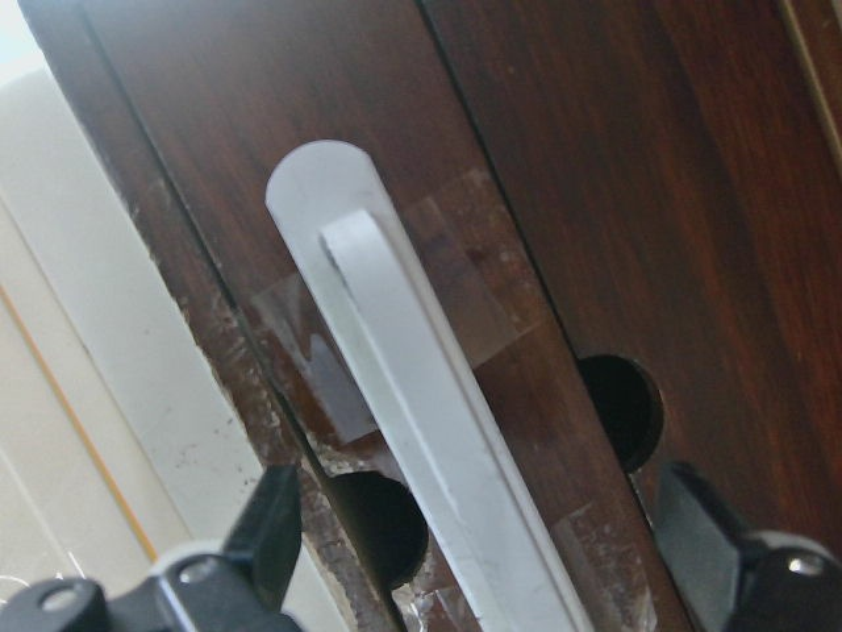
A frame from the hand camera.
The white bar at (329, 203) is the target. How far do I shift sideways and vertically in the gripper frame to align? 38 mm left; 66 mm up
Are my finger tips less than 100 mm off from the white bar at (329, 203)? yes
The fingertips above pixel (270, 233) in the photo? no
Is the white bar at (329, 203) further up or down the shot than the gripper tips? up
